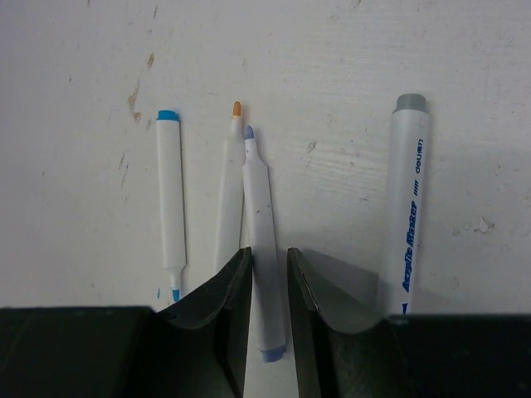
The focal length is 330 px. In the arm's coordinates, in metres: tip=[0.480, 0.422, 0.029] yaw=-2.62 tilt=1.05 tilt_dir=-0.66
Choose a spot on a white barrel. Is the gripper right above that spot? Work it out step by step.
White barrel: at (410, 119)
Going straight down, the gripper lands at: (277, 242)
Error right in the image ≈ 0.061 m
Error up in the image ≈ 0.047 m
Image right, in the arm's axes = (cos(yaw), sin(yaw)) = (cos(-2.62), sin(-2.62)) = (-0.867, -0.498)
Image up, in the arm's axes = (-sin(yaw), cos(yaw)) = (0.498, -0.867)
Move = error right * image right + error up * image up = 0.061 * (-0.867, -0.498) + 0.047 * (0.498, -0.867) = (-0.029, -0.071) m
Goal = tip + move = (0.480, 0.422) + (-0.029, -0.071) = (0.451, 0.351) m
Distance to move = sqrt((-0.029)^2 + (-0.071)^2) = 0.077 m
Lined up (within 0.02 m)? 0.077 >= 0.02, so no
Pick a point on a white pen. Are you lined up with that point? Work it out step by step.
White pen: at (168, 126)
Going straight down, the gripper lands at: (277, 242)
Error right in the image ≈ -0.071 m
Error up in the image ≈ 0.066 m
Image right, in the arm's axes = (cos(yaw), sin(yaw)) = (cos(-2.62), sin(-2.62)) = (-0.867, -0.498)
Image up, in the arm's axes = (-sin(yaw), cos(yaw)) = (0.498, -0.867)
Move = error right * image right + error up * image up = -0.071 * (-0.867, -0.498) + 0.066 * (0.498, -0.867) = (0.094, -0.022) m
Goal = tip + move = (0.480, 0.422) + (0.094, -0.022) = (0.574, 0.400) m
Distance to move = sqrt(0.094^2 + (-0.022)^2) = 0.097 m
Lined up (within 0.02 m)? 0.097 >= 0.02, so no
